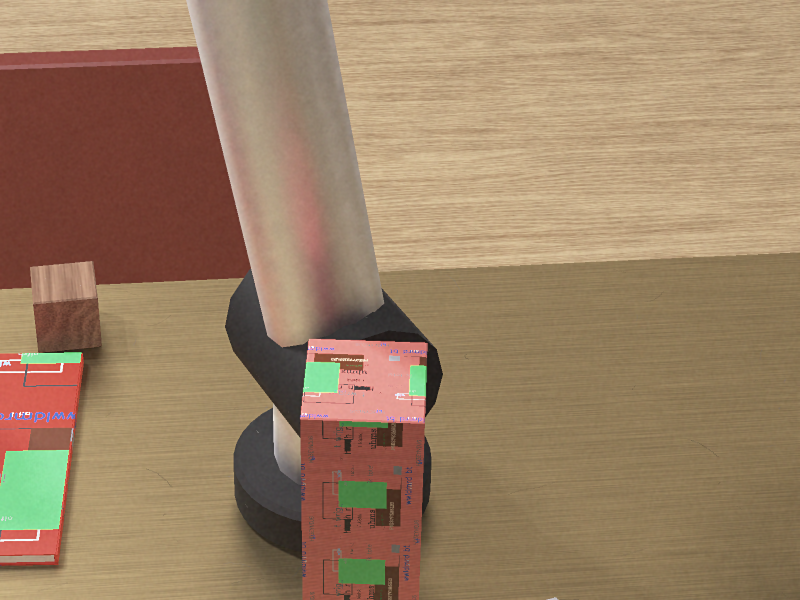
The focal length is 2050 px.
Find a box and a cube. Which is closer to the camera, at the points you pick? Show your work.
Box: at (362, 469), depth ≈ 115.7 cm
Cube: at (65, 306), depth ≈ 148.1 cm
Compare the depths: 115.7 < 148.1
Answer: box
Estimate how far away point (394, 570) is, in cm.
120.3
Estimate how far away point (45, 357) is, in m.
1.483
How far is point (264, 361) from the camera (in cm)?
129.0
